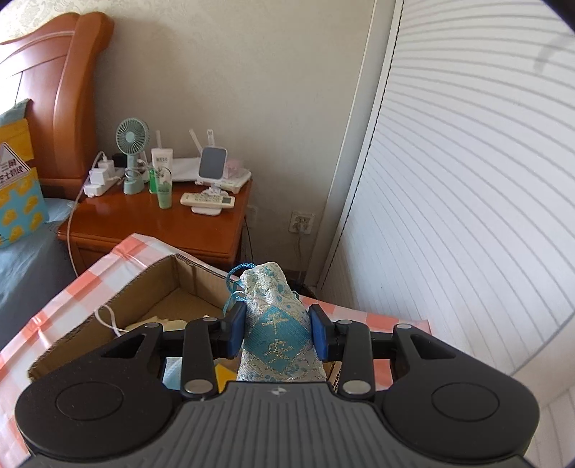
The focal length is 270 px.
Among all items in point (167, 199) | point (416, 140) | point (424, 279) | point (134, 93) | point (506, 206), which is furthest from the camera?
point (134, 93)

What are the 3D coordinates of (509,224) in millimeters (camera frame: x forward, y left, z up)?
(229, -271, 25)

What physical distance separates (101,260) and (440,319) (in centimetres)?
55.7

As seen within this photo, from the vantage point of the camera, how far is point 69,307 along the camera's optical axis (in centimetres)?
29.3

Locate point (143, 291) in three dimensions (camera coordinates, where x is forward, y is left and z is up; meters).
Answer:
(0.295, 0.167, -0.055)

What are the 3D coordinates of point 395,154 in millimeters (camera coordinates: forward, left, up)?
(557, -269, 211)

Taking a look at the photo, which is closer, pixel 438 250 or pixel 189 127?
pixel 438 250

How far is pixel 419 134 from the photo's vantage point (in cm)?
45.1

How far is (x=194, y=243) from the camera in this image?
0.54 metres

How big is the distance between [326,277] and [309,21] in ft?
2.97

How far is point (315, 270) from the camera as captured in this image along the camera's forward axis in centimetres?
108.7

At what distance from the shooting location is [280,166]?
0.84 metres

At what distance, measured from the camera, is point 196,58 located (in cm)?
61.6

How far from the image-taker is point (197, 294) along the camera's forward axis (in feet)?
1.13

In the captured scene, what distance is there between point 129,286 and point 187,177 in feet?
1.60

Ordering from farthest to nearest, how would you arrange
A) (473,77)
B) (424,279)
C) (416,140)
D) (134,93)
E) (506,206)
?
(134,93) → (416,140) → (424,279) → (473,77) → (506,206)

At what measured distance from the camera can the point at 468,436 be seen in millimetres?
36

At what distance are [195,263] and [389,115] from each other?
1.941 ft

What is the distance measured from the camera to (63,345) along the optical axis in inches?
7.56

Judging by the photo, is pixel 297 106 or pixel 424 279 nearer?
pixel 424 279

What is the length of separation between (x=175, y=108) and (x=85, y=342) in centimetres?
73.2

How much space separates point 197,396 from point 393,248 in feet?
1.80

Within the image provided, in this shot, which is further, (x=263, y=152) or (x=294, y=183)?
(x=294, y=183)
